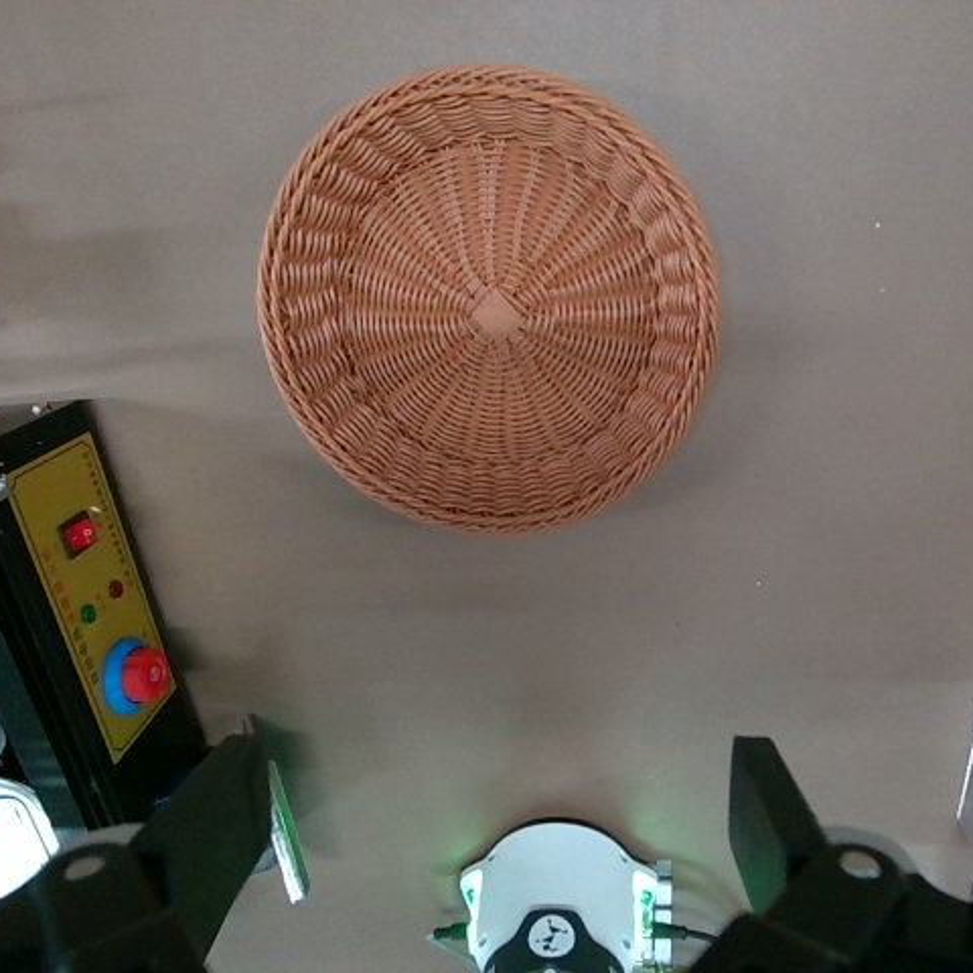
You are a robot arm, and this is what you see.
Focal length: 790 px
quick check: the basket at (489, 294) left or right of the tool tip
left
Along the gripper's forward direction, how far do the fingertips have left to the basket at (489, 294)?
39.2 centimetres
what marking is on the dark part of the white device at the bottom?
it has a round white emblem with a small dark branching symbol inside.
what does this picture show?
a round woven basket sits on a plain grayish-brown surface, with a control box, a white device and black gripper parts around the edges.
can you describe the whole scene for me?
a reddish-brown woven basket lies on a plain grayish-brown surface, seen from above. at the left is a black box with a gold panel holding a red switch, small red and green round spots and a red knob on a blue ring. black gripper fingers reach in from the bottom corners, with a white device with greenish lights between them.
